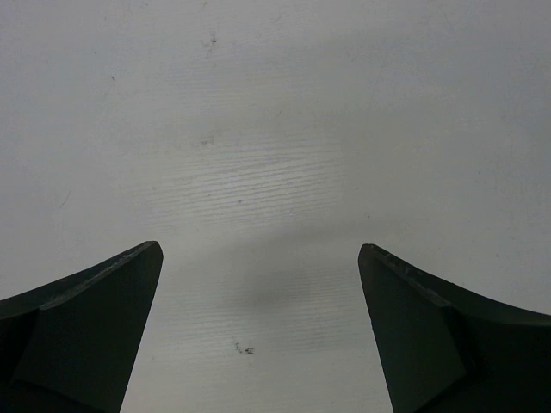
More than 40 cm between the camera and the surface at (337,275)? Answer yes or no.
Answer: No.
Could you estimate how far the surface at (268,231) is from the camera?
Answer: About 29.2 cm.
How far back from the lens is the surface at (224,391)?
Answer: About 29.1 cm.
Tell which is farther away: the surface at (38,377) or the surface at (411,156).
Answer: The surface at (411,156).
In this picture, how far from the camera is the surface at (524,125)?
Answer: About 29.2 cm.
The surface at (119,49) is less than 70 cm from camera, true? Answer yes or no.
Answer: Yes.
